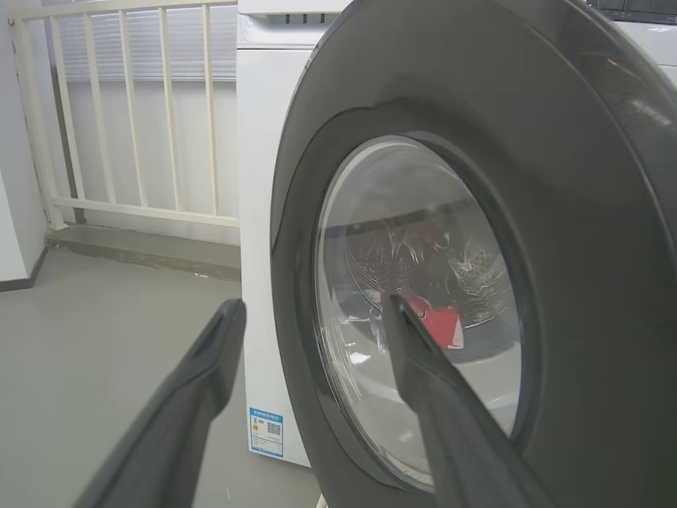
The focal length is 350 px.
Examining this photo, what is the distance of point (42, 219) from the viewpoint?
155.8cm

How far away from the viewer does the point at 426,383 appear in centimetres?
7.4

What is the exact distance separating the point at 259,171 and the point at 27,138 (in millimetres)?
1642

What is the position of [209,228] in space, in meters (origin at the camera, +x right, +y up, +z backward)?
(-0.601, 0.117, -1.594)

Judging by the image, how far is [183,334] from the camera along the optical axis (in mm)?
1080

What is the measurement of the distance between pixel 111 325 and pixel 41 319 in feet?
0.867

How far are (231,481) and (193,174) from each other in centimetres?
121.1

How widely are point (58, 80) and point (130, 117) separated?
361 millimetres

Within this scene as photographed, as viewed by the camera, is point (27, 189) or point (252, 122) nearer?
point (252, 122)

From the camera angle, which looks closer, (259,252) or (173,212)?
(259,252)

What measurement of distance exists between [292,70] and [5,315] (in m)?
1.376

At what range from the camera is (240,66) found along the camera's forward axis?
1.446 feet

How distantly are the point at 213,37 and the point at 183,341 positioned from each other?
107.6 centimetres

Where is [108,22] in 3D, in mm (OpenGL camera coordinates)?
(-881, 891, -1296)

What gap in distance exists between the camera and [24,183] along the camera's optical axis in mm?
1363

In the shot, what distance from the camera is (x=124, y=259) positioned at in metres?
1.569

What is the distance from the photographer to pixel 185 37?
1.269m

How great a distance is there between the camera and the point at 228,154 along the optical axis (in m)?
1.389

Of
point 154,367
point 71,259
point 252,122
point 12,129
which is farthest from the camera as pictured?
point 71,259

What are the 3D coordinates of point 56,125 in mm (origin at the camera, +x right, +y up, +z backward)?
(-1261, 579, -1487)

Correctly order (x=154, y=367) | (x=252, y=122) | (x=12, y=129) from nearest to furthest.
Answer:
(x=252, y=122) → (x=154, y=367) → (x=12, y=129)

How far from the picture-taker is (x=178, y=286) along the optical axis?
1404 millimetres
